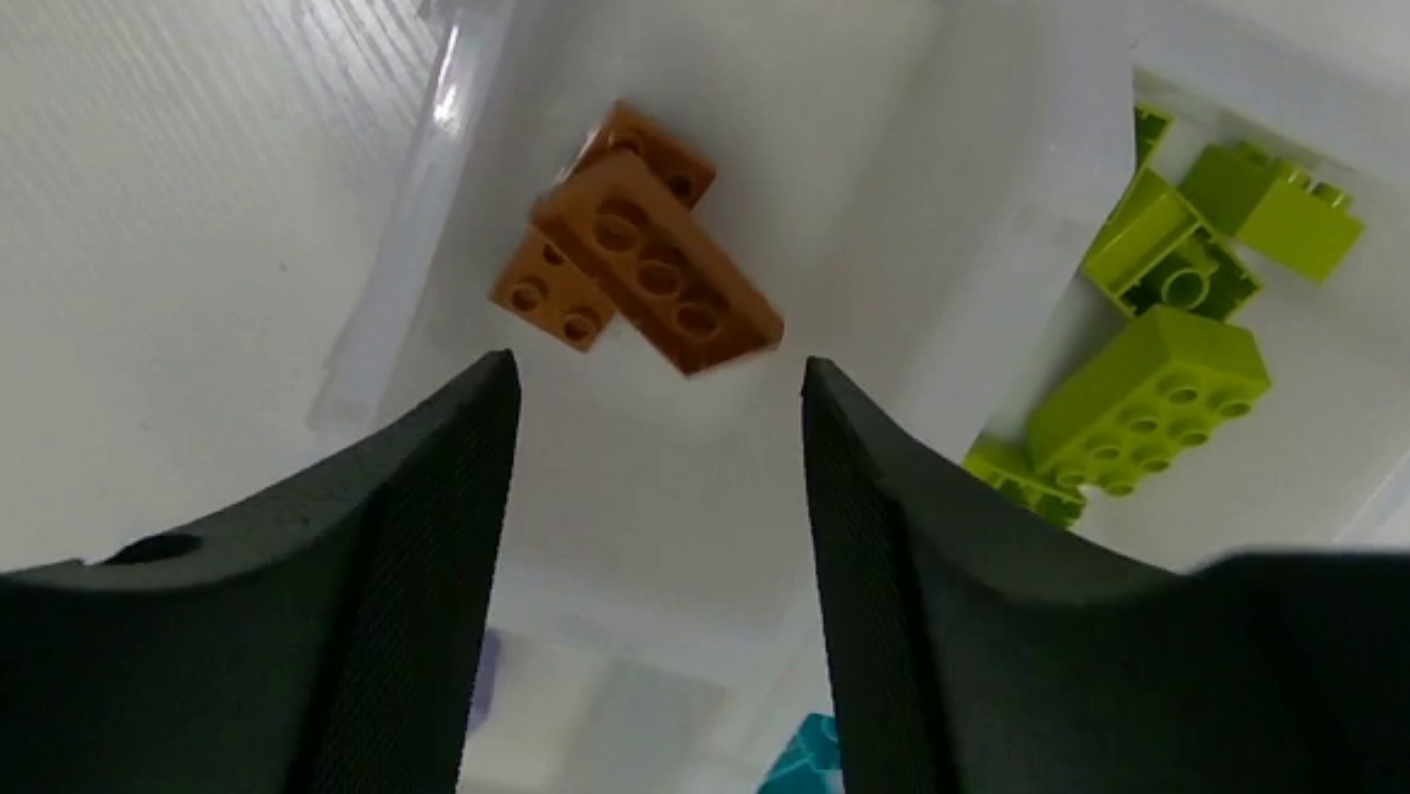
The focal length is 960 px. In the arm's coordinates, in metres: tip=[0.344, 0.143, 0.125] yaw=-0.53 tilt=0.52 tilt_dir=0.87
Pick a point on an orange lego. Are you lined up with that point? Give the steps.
Orange lego: pixel (614, 217)
Where the gripper would land: (638, 198)
Offset right in the image ~ -0.005 m
Offset up in the image ~ -0.005 m
Image right, in the arm's axes = (cos(yaw), sin(yaw)) = (cos(-0.53), sin(-0.53)) = (0.863, -0.506)
Image up, in the arm's axes = (-sin(yaw), cos(yaw)) = (0.506, 0.863)
Move = offset right * image right + offset up * image up = -0.005 * (0.863, -0.506) + (-0.005) * (0.506, 0.863) = (-0.007, -0.002) m
Goal = tip + move = (0.344, 0.143) + (-0.007, -0.002) = (0.337, 0.141) m
Length of the move = sqrt((-0.007)**2 + (-0.002)**2) = 0.007 m
Lined up (within 0.02 m)? 0.007 < 0.02, so yes
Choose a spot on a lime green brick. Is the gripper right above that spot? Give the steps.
Lime green brick: pixel (1182, 373)
Where the gripper would land: (638, 198)
Offset right in the image ~ 0.140 m
Offset up in the image ~ -0.045 m
Image right, in the arm's axes = (cos(yaw), sin(yaw)) = (cos(-0.53), sin(-0.53)) = (0.863, -0.506)
Image up, in the arm's axes = (-sin(yaw), cos(yaw)) = (0.506, 0.863)
Move = offset right * image right + offset up * image up = 0.140 * (0.863, -0.506) + (-0.045) * (0.506, 0.863) = (0.098, -0.110) m
Goal = tip + move = (0.344, 0.143) + (0.098, -0.110) = (0.442, 0.033) m
Length of the move = sqrt(0.098**2 + (-0.110)**2) = 0.147 m
Lined up (within 0.02 m)? 0.147 >= 0.02, so no
